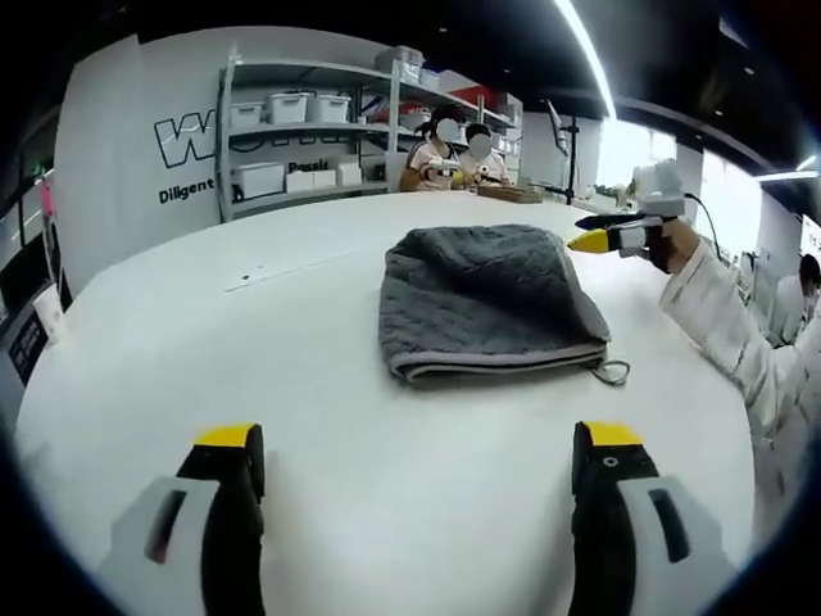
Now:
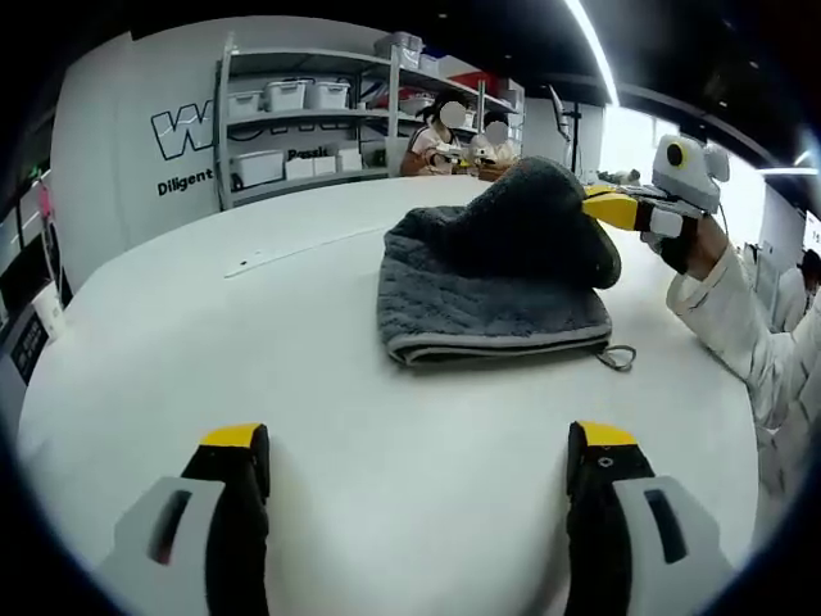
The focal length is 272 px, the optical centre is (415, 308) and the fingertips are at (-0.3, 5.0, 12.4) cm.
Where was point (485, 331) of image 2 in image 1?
[483, 349]
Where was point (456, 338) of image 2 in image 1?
[455, 356]
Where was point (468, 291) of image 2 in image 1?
[466, 310]
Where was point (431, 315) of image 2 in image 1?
[431, 333]
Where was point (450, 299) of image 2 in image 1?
[449, 318]
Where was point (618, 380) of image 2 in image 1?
[613, 394]
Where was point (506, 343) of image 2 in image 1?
[503, 360]
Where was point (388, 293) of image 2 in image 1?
[389, 311]
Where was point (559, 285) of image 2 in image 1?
[553, 305]
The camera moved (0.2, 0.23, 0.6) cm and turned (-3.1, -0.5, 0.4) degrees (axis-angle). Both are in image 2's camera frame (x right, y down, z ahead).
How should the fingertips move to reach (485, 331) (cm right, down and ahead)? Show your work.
Same point in image 1: (483, 349)
Lens distortion: small
With the camera's turn undone = (483, 349) rotated by (3.1, 0.5, -0.4) degrees = (485, 334)
Parallax in y = 334 - 331 = 3 px, too small to triangulate
Depth ≈ 16.6 cm
Right of the camera = (x - centre x) * depth / focal length = (485 - 415) * 16.6 / 272 = 4.3 cm
Down from the camera = (y - centre y) * depth / focal length = (331 - 308) * 16.6 / 272 = 1.4 cm
Offset = (right, down, depth) - fingertips = (4.3, 1.4, 16.6) - (-0.3, 5.0, 12.4) = (4.6, -3.6, 4.2) cm
Between the fingers? no
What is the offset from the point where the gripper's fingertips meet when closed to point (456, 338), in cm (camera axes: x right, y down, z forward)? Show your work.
Same point in image 1: (455, 356)
Lens distortion: small
With the camera's turn undone = (455, 356) rotated by (3.1, 0.5, -0.4) degrees = (457, 341)
Parallax in y = 341 - 338 = 3 px, too small to triangulate
Depth ≈ 15.9 cm
Right of the camera = (x - centre x) * depth / focal length = (456 - 415) * 15.9 / 272 = 2.4 cm
Down from the camera = (y - centre y) * depth / focal length = (338 - 308) * 15.9 / 272 = 1.8 cm
Offset = (right, down, depth) - fingertips = (2.4, 1.8, 15.9) - (-0.3, 5.0, 12.4) = (2.7, -3.2, 3.5) cm
Between the fingers? no
